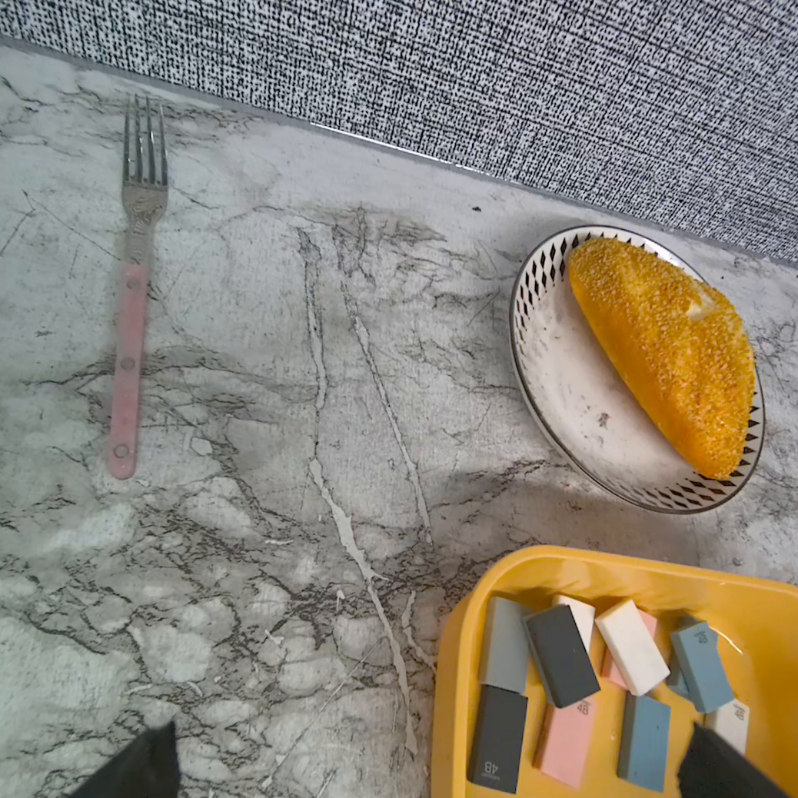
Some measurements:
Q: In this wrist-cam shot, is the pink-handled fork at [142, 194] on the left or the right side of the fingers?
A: left
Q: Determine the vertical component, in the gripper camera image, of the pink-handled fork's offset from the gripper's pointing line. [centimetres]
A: 8.2cm up
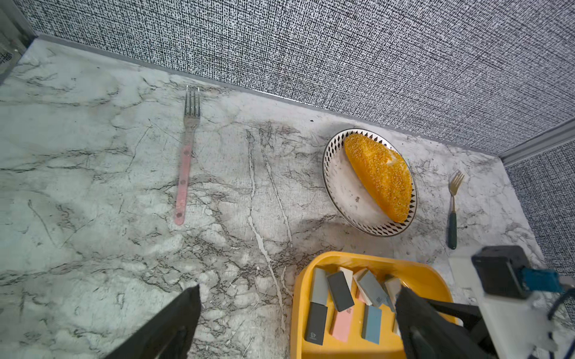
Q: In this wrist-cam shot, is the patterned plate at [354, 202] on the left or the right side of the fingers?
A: right
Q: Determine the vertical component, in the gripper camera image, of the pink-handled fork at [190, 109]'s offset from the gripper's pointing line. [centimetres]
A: 4.0cm up
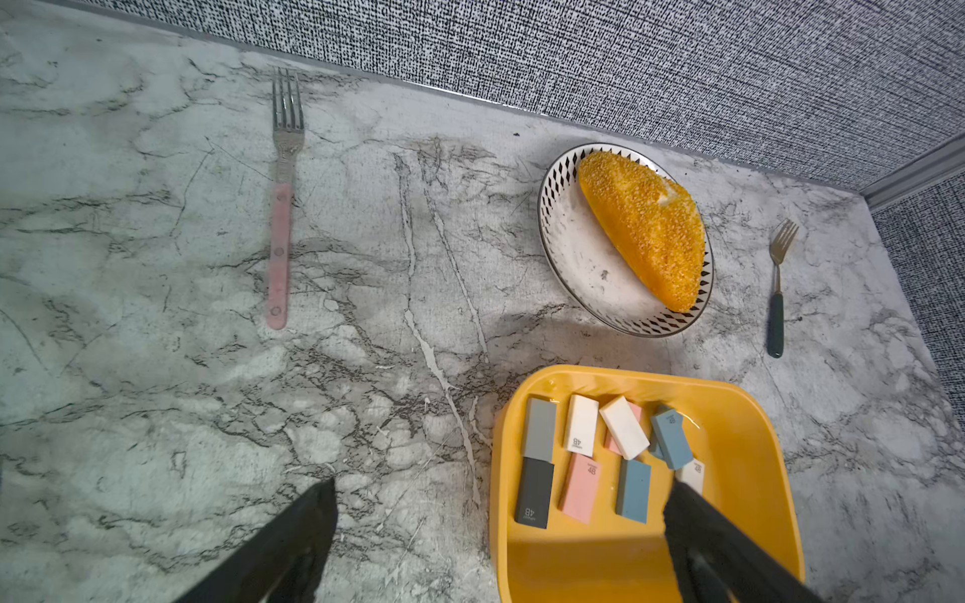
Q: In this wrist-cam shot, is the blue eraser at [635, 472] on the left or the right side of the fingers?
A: right
